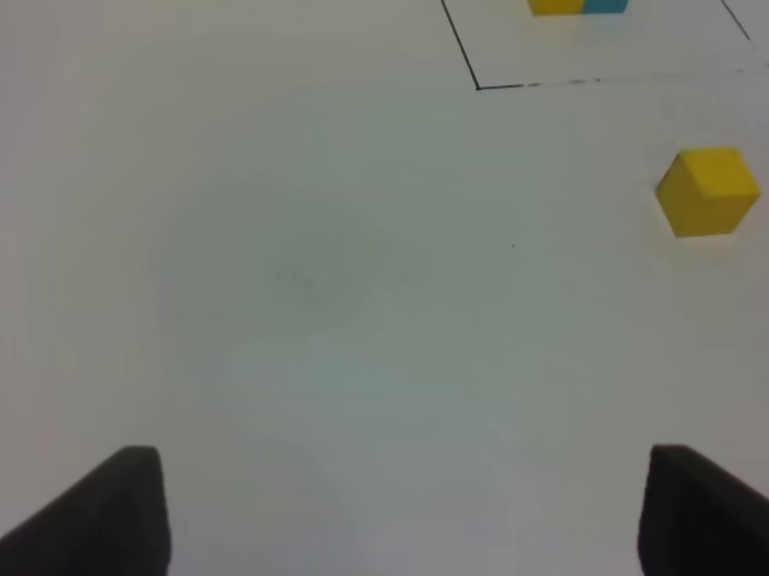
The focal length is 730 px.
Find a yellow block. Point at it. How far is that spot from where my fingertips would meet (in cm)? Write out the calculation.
Where the fingertips would meet: at (411, 470), depth: about 12.4 cm
Yellow block: at (709, 189), depth: about 43.6 cm
Forward = object depth - fingertip depth = 43.6 - 12.4 = 31.2 cm
Right of the fingertips: about 18.5 cm
Down from the fingertips: about -9.2 cm
Distance = sqrt(forward^2 + right^2 + down^2) = sqrt(31.2^2 + 18.5^2 + (-9.2)^2) = 37.4 cm
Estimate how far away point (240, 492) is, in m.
0.348
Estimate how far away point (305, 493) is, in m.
0.351
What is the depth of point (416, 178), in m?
0.474
